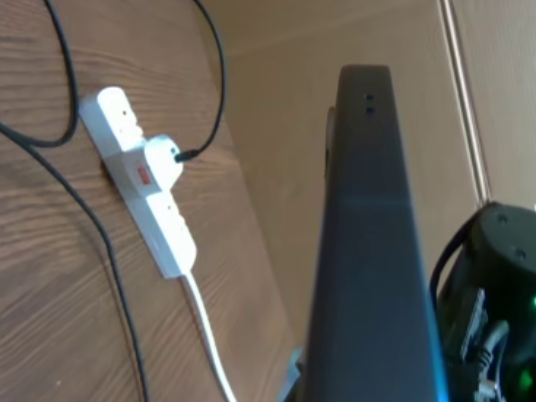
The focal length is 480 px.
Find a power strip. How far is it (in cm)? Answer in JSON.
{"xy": [145, 168], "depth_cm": 44.8}
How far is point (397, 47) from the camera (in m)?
0.844
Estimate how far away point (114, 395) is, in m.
0.393
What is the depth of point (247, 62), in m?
0.871
